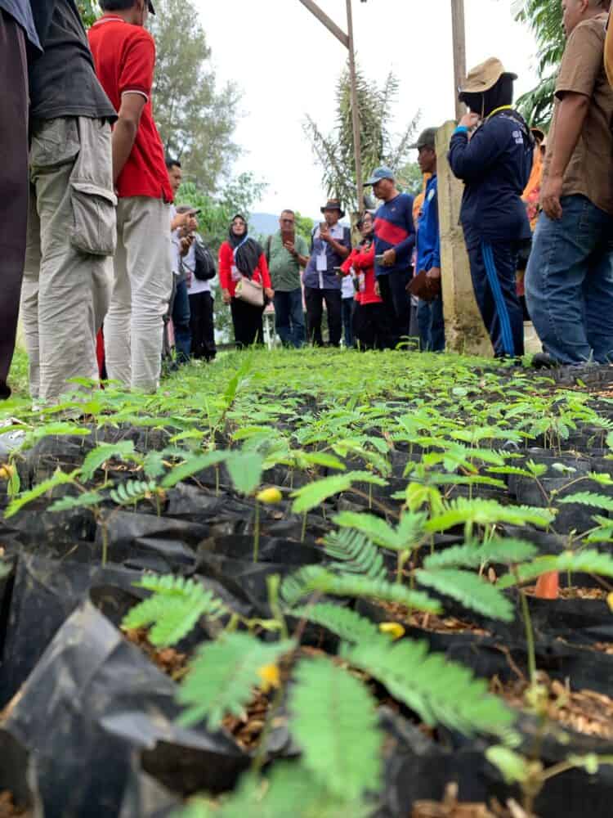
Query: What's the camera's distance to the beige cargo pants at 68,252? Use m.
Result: About 3.52 m
